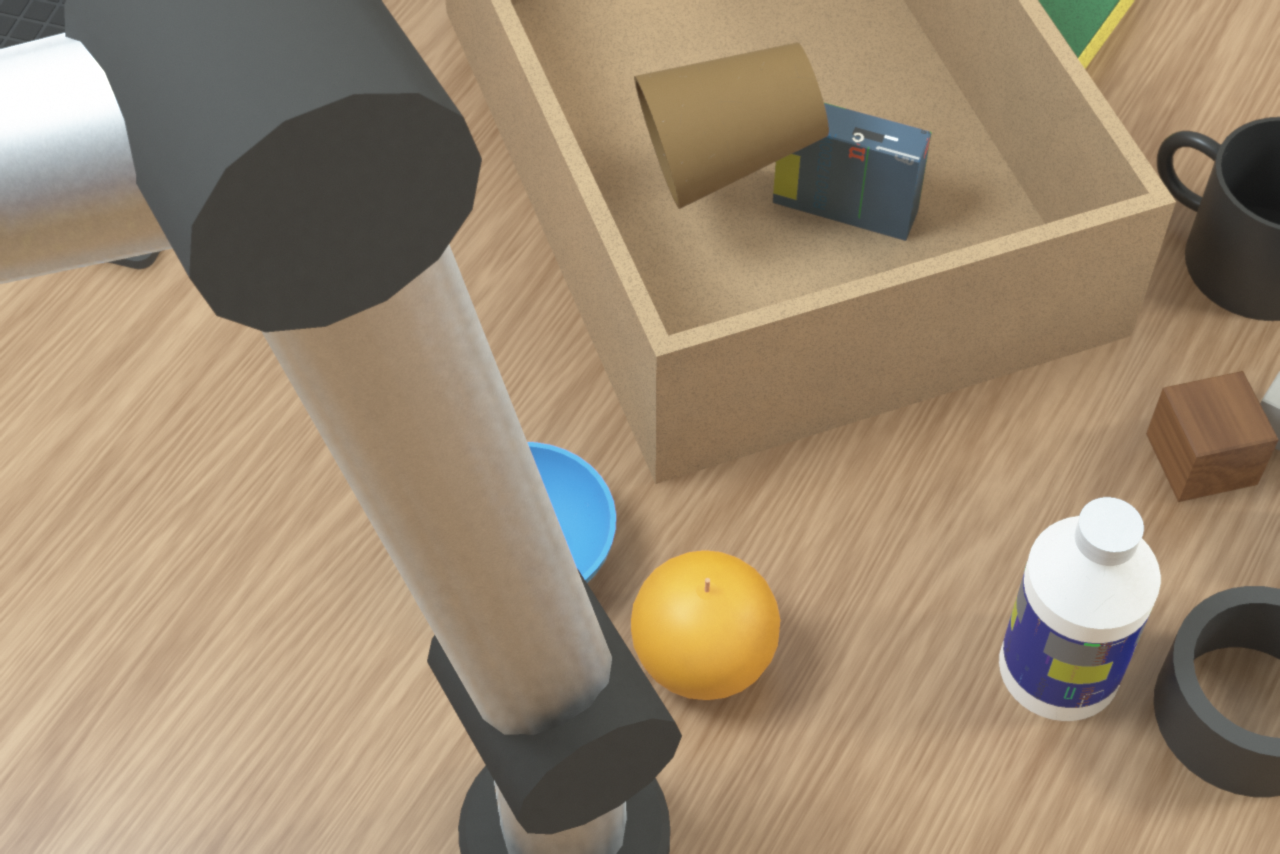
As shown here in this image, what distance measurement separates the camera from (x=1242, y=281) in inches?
45.83

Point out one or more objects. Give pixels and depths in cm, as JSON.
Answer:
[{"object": "mug", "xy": [1223, 228], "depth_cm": 115.0}, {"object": "cup", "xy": [730, 117], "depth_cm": 111.0}]

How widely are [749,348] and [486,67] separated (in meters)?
0.314

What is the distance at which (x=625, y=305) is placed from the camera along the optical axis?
1058mm

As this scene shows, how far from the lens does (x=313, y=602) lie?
1.078 m

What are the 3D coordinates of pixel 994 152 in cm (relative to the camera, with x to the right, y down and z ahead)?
(22.3, -17.3, 125.7)

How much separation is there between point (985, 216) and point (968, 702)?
33.2cm

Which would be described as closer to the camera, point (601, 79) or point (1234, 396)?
point (1234, 396)

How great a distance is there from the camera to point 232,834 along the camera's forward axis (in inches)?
39.47

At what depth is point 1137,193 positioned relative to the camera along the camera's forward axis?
1.096 metres

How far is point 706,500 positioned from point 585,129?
0.941ft

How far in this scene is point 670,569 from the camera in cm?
101.4

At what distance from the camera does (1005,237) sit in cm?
106.6

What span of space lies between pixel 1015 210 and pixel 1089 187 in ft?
0.276

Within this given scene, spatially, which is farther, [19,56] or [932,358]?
[932,358]

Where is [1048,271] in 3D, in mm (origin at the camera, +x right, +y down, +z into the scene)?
(223, -85, 1090)

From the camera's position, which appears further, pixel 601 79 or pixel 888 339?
pixel 601 79

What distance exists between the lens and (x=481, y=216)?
1.233 m
